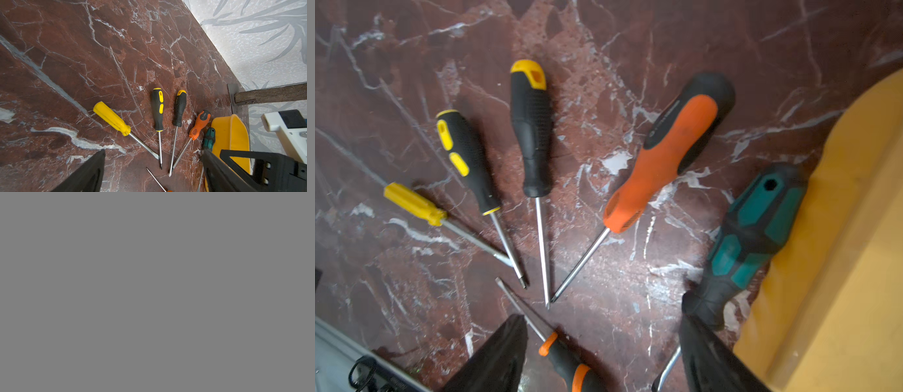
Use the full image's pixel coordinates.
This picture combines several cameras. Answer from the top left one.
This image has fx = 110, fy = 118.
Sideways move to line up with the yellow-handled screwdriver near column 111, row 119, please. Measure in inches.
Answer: left: 2.4 in
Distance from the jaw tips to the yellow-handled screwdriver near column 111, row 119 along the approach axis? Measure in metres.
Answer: 0.069 m
